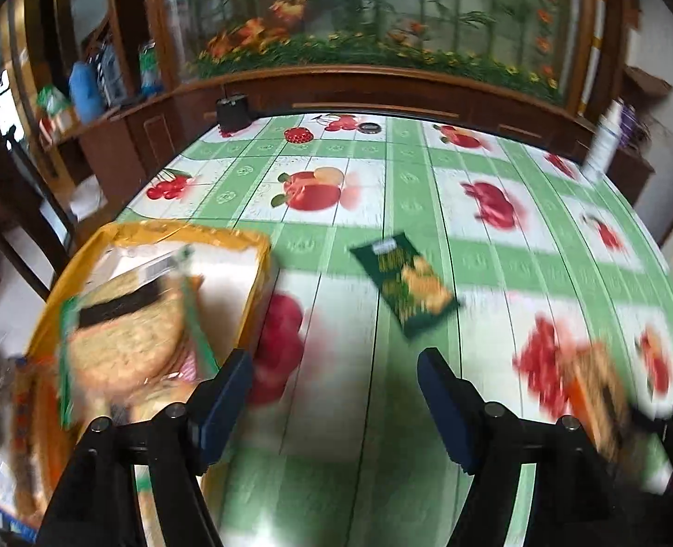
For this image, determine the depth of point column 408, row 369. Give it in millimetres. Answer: 171 millimetres.
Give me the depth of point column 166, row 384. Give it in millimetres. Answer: 105 millimetres.
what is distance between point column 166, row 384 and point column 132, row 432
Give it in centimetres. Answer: 4.7 centimetres.
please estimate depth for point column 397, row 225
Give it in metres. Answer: 0.256 metres.
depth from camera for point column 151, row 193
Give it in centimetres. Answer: 29.8 centimetres.
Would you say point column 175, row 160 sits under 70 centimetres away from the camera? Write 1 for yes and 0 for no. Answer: 1
